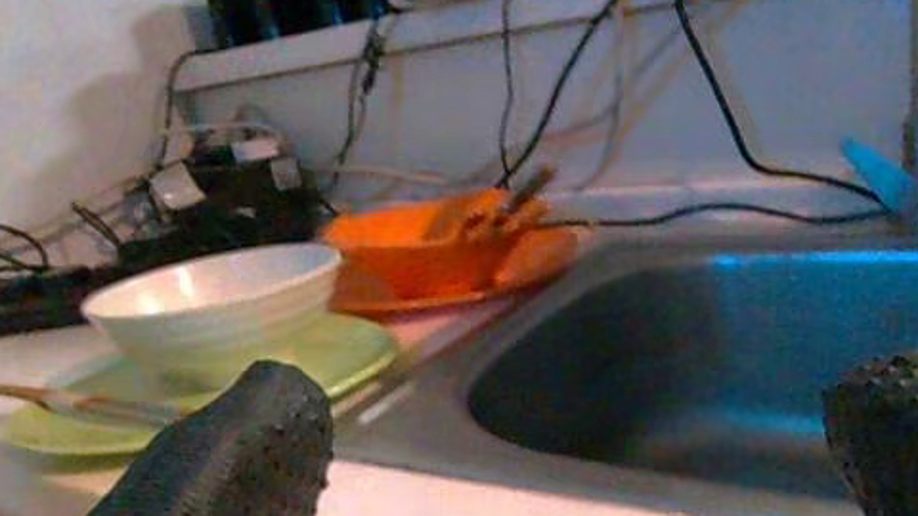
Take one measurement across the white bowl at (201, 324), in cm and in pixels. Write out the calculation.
Actual size ≈ 12.8 cm
Edge pixels: (120, 346), (332, 289)
Apparent size = √((332 − 120)² + (346 − 289)²) = 220 px
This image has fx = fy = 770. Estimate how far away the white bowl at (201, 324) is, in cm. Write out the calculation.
Distance from the camera = focal length × actual size / apparent size = 770 × 12.8 / 220 = 44.8 cm
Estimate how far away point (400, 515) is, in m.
0.322
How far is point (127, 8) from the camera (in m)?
0.925
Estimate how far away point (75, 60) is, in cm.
88.1
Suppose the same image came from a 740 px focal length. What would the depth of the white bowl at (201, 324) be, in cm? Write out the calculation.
Distance from the camera = focal length × actual size / apparent size = 740 × 12.8 / 220 = 43.1 cm
